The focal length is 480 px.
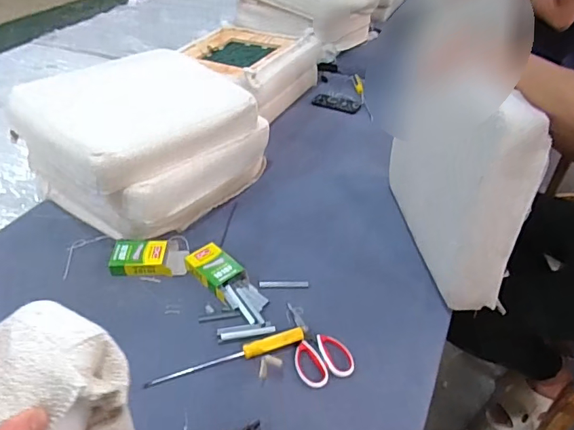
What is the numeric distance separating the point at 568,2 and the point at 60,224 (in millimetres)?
1480

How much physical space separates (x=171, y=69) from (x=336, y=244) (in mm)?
598

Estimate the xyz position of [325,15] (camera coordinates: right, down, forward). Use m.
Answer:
(0.157, -0.817, 1.943)

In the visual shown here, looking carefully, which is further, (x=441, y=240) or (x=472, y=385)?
(x=472, y=385)

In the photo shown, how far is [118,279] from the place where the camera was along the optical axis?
0.98 meters

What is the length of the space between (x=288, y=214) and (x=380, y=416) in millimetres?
526

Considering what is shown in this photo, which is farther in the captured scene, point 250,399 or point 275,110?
point 275,110

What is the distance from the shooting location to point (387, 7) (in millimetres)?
2261

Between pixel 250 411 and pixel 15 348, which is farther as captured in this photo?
pixel 250 411

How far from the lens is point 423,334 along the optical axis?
34.19 inches

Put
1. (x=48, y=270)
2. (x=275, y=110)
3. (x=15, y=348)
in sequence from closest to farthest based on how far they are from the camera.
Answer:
(x=15, y=348) → (x=48, y=270) → (x=275, y=110)

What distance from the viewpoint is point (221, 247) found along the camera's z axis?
3.452 ft

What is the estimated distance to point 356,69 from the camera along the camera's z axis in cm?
179.1

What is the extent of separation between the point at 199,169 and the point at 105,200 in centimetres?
20.7

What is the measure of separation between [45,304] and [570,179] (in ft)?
6.62

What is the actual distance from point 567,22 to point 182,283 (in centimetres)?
127.5

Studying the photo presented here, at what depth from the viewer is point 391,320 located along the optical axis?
2.940ft

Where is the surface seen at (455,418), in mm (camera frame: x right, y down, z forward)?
(555, 671, 1565)

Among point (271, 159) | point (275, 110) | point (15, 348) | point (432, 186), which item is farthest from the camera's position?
point (275, 110)

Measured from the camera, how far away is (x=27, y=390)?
0.32 m

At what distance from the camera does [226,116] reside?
3.575 ft

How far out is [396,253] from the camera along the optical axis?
104.8 centimetres

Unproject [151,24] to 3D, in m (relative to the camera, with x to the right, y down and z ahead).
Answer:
(-0.732, -1.033, 2.571)
